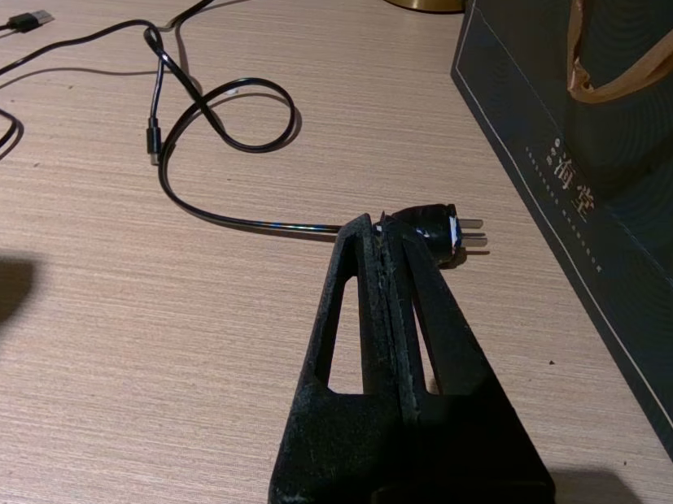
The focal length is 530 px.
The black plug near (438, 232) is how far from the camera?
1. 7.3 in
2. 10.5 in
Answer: 2. 10.5 in
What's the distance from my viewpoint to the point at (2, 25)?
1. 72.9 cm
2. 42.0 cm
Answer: 2. 42.0 cm
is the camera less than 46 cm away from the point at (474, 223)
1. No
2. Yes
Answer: 2. Yes
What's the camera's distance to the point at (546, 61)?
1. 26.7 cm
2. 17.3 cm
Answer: 1. 26.7 cm
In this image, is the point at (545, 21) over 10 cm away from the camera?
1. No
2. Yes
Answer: 2. Yes
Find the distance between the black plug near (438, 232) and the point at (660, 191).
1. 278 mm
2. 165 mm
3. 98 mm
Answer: 3. 98 mm
